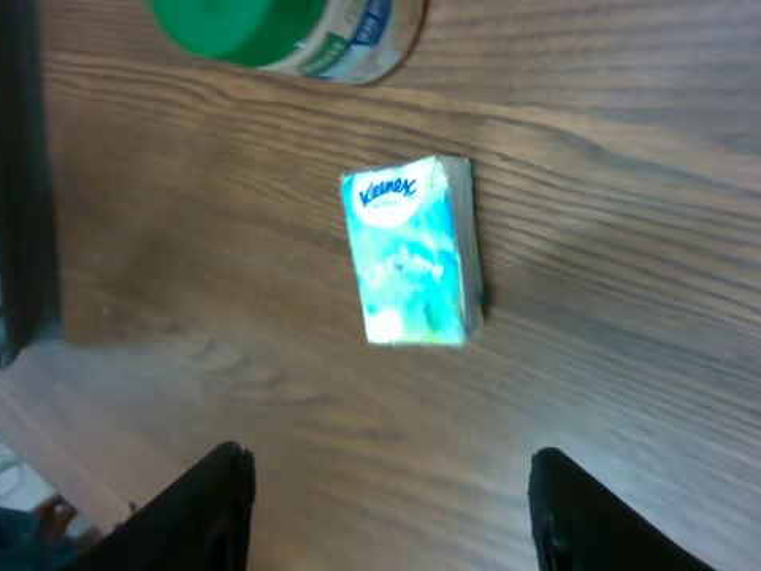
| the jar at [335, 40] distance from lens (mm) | 178 |
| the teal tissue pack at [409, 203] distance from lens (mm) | 200 |
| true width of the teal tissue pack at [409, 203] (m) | 0.05 |
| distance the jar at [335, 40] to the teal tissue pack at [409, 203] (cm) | 6 |
